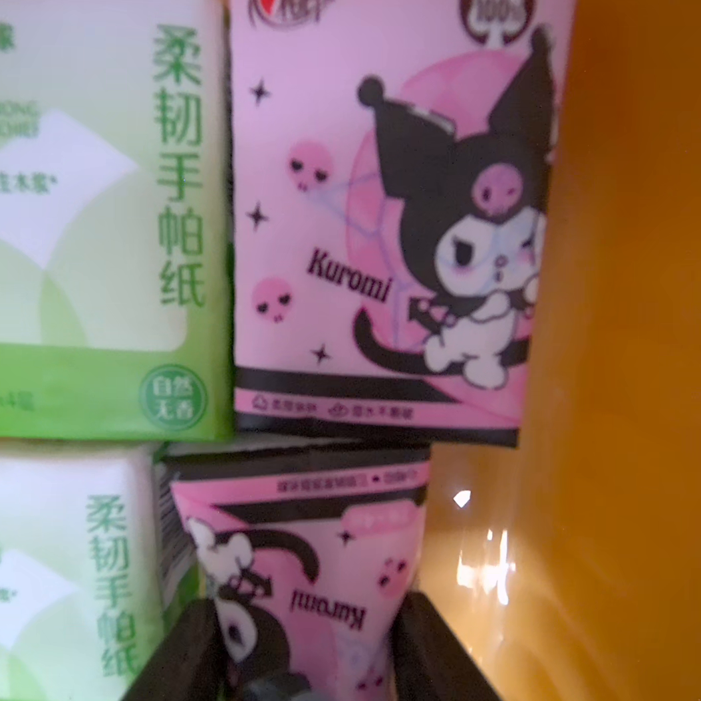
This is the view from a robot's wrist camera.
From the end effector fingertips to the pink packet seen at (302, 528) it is 3.4 cm.
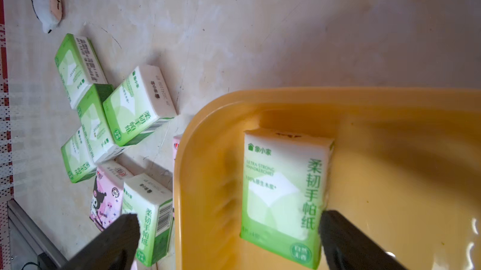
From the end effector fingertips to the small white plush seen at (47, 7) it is 36.6 cm.
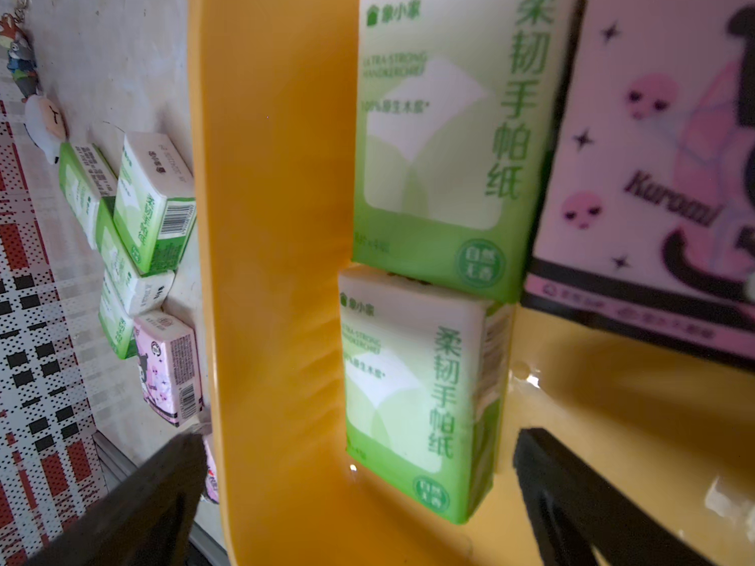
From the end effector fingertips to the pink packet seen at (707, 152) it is 9.9 cm.
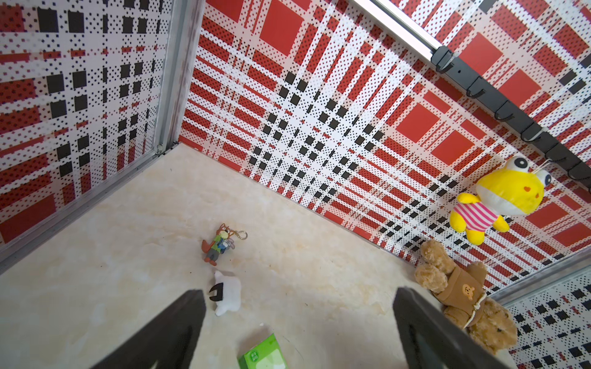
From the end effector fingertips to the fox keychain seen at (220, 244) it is 32.8 cm.
